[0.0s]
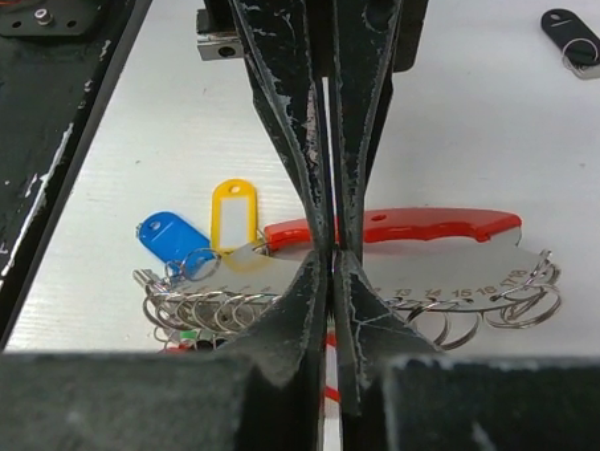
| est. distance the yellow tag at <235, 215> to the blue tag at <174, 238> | 31 mm |
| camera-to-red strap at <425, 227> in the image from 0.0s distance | 230 mm |
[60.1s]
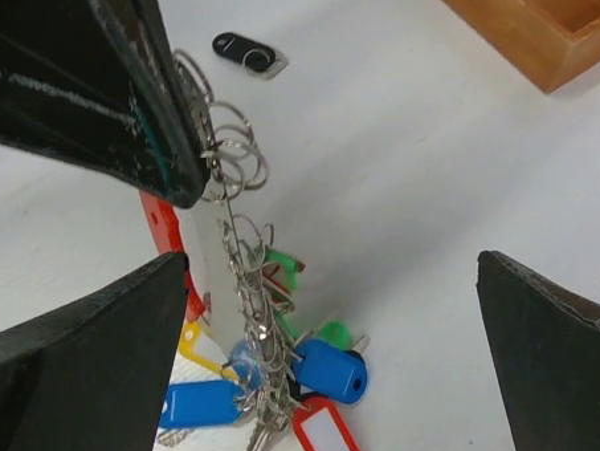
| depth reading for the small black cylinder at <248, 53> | 348 mm |
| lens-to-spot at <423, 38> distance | 349 mm |
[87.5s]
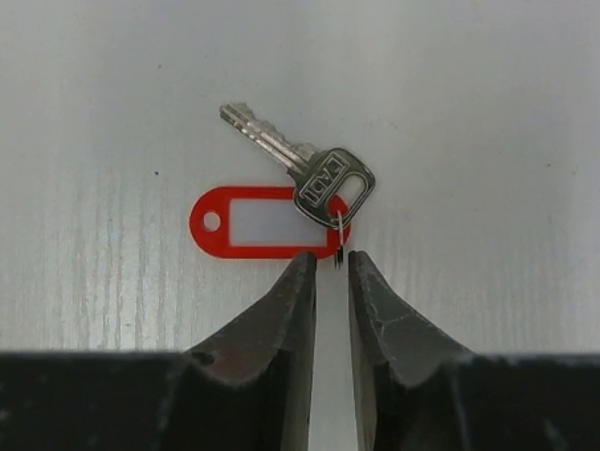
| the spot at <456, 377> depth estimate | 35 mm |
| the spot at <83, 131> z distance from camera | 160 mm |
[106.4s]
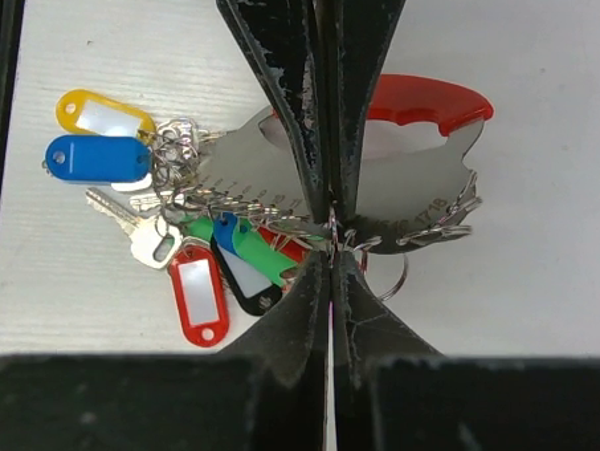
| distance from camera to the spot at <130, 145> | 250 mm |
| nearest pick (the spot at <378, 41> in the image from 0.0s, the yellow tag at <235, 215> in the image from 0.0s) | the spot at <378, 41> in the image from 0.0s |
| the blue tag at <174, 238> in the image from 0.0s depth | 260 mm |
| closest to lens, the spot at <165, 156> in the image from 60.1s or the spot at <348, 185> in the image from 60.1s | the spot at <165, 156> in the image from 60.1s |
